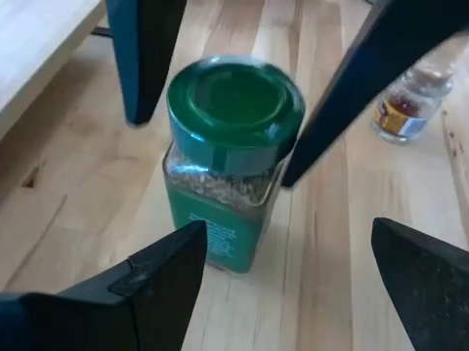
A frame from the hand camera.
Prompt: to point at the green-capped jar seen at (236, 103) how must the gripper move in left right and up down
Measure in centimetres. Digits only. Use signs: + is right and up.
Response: -2, 4

